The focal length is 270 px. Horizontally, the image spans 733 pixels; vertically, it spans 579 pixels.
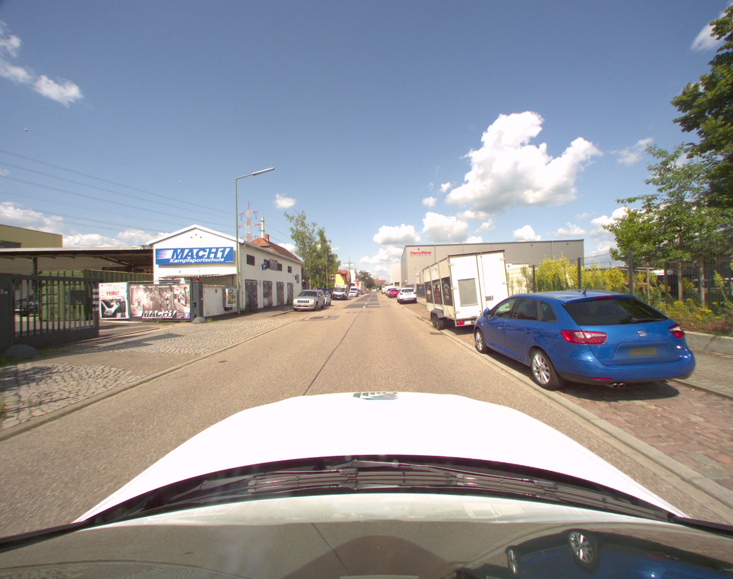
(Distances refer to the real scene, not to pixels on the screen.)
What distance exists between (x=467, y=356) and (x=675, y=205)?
8.70 m

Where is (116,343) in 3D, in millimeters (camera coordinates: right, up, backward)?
(-7865, -1675, -8448)

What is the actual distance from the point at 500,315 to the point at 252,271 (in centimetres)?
1771

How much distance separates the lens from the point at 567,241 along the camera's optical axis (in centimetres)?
5610

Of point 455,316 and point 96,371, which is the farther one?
point 455,316

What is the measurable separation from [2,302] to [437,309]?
1232cm

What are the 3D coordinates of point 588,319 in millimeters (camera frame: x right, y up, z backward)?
(2850, -409, -3598)

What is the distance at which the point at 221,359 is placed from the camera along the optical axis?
694 cm

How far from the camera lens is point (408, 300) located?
28328 mm

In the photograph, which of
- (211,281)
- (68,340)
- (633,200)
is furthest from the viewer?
(211,281)

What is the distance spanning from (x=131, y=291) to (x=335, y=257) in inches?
1487

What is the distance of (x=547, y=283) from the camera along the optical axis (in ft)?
48.8

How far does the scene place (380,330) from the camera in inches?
411

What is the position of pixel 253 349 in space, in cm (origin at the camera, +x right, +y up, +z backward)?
(-351, -179, -814)

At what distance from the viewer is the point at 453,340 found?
854 centimetres

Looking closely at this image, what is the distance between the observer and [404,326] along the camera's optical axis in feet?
38.5

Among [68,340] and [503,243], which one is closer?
[68,340]

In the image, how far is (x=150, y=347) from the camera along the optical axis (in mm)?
8261

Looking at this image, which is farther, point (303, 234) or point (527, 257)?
point (527, 257)

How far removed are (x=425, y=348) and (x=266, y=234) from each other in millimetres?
42010

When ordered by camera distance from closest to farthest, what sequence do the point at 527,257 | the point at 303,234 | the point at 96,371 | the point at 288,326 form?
the point at 96,371, the point at 288,326, the point at 303,234, the point at 527,257

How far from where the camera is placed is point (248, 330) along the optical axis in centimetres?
1169

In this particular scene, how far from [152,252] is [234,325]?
9.61m
